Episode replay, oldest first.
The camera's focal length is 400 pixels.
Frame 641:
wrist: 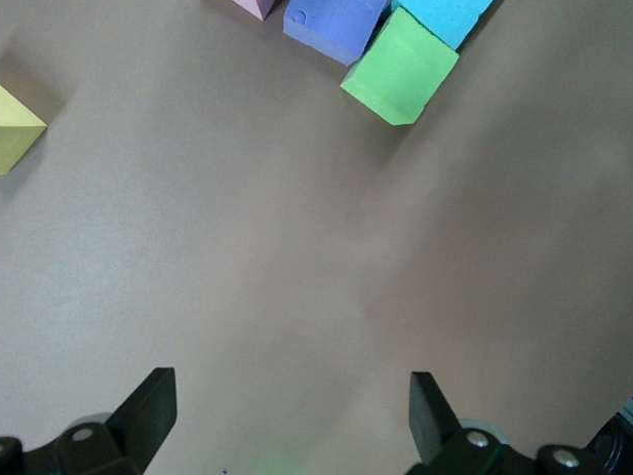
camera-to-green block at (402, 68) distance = 11.7 inches
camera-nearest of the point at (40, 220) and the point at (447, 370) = the point at (40, 220)
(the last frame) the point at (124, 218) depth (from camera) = 14.8 inches
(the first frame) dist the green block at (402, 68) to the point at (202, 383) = 14.5 inches
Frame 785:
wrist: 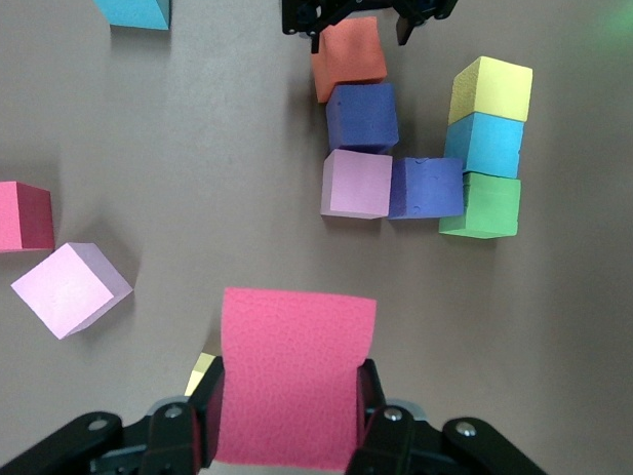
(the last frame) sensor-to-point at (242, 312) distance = 6.0 inches
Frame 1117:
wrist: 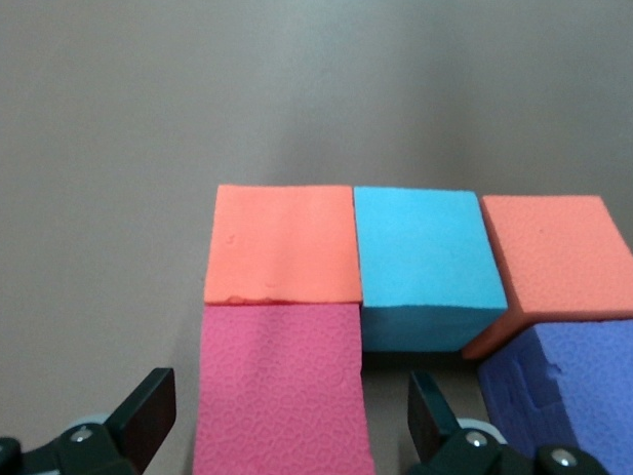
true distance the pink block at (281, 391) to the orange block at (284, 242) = 2.4 inches
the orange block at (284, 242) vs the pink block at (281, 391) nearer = the pink block
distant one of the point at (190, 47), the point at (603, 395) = the point at (190, 47)
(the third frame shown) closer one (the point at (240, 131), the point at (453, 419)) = the point at (453, 419)
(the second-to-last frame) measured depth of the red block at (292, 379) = 5.7 inches
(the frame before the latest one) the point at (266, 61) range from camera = 17.3 inches
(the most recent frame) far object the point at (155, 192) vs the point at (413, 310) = the point at (155, 192)
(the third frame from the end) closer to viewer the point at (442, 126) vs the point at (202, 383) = the point at (442, 126)
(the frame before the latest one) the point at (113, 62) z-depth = 16.4 inches
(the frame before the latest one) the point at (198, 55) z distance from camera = 16.9 inches
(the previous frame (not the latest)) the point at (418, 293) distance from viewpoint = 18.2 inches
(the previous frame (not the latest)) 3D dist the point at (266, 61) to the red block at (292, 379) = 15.2 inches
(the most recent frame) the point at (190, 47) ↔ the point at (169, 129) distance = 4.0 inches
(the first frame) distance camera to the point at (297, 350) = 16.8 inches
